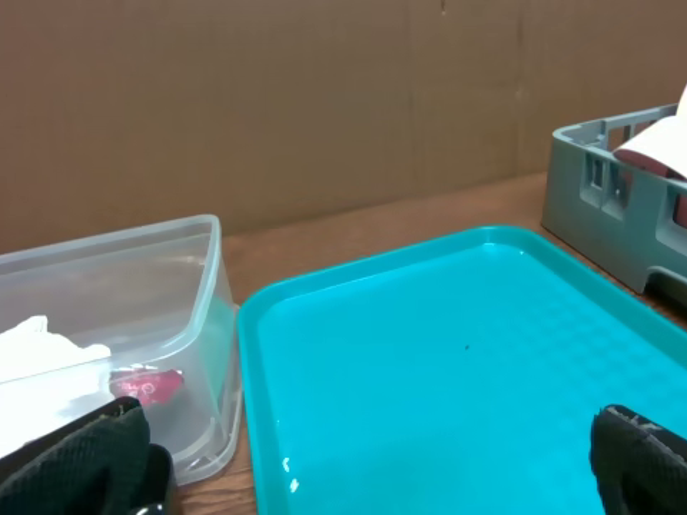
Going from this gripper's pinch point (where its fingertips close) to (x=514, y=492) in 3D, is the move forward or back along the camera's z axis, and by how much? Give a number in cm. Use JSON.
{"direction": "forward", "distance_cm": 15.3}

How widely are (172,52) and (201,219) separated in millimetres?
238

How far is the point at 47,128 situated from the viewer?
543mm

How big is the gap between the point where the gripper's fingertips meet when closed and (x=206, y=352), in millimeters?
198

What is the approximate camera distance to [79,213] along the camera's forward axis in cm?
59.7

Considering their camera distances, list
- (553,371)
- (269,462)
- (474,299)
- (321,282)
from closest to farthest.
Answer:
(269,462) < (553,371) < (474,299) < (321,282)

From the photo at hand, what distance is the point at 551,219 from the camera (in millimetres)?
492

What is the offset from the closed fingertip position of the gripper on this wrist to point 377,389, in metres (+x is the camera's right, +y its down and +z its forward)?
(0.019, 0.061, 0.239)

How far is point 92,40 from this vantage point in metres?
0.503

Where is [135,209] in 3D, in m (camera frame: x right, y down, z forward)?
(-0.261, -0.060, 0.601)

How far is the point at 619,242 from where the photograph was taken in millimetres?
396

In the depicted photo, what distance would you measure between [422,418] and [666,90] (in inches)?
23.73

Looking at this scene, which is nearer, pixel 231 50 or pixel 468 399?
pixel 468 399

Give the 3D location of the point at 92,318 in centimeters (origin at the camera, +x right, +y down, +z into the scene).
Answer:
(-22.4, 5.4, 42.8)

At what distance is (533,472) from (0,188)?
63.6 centimetres

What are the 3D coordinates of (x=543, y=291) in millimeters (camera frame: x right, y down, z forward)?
(177, 30, 402)

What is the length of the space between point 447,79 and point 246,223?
0.316 metres

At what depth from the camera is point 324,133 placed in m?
0.580

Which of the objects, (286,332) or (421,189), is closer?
(286,332)

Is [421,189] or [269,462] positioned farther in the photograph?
[421,189]

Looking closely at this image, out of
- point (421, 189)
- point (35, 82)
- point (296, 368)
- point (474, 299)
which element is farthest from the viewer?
point (421, 189)

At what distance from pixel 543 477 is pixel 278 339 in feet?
0.759

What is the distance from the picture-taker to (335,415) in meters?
0.319

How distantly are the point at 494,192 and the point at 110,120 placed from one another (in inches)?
18.74

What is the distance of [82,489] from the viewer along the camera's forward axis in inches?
3.08

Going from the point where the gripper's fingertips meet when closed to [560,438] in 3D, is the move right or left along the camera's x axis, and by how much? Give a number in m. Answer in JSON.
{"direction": "right", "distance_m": 0.126}

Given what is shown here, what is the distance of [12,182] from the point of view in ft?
1.868
